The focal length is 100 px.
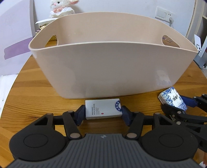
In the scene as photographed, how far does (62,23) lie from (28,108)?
220 mm

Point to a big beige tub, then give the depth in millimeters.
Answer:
(110, 67), 106 millimeters

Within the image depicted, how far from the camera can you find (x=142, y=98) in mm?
182

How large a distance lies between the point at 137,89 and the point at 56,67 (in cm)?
13.0

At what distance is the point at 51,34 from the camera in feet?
0.534

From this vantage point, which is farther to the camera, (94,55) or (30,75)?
(30,75)

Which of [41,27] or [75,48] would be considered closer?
[75,48]

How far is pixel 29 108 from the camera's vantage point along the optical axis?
15.8cm

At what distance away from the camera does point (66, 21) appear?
0.203 metres

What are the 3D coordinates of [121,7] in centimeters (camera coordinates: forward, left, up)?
(43.6, -10.1, 45.7)

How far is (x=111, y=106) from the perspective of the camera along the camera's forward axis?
0.148m

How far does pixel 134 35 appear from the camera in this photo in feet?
0.882

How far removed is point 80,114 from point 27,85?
0.637 ft

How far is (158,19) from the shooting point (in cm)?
48.3

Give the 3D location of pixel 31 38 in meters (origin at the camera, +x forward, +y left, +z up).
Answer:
(0.415, 0.442, 0.280)

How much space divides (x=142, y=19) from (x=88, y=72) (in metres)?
0.256

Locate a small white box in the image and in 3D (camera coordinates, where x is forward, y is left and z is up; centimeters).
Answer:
(102, 109), at (14.4, 0.2, -3.8)

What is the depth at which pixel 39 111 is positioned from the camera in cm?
15.6
